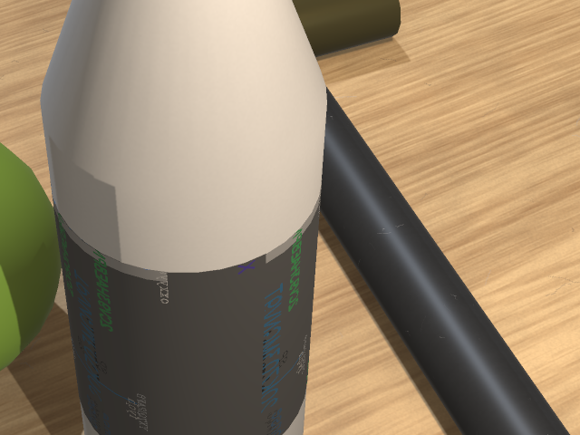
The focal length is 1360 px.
Point (234, 30) and point (575, 291): how much farther off is the second one (centimeters)?
18.1 cm farther.
Tell me the distance between point (234, 30) and point (389, 398). (Unit: centimeters)
The distance is about 17.8 cm.
What's the straight distance from point (130, 135) over to point (536, 421) (centimeters)?
16.1 cm
Point (575, 291) to point (245, 156), how far (centimeters)?
Just about 19.9 cm.
i need the depth for point (43, 386)
(Unit: centimeters)
Somewhere near 40.2 cm.
How far away does point (389, 398) sit from the point where this was shot (centimeters)?
Looks like 40.3 cm.
Let me know the depth of point (536, 421). (Unit: centimeters)
Roughly 36.8 cm.
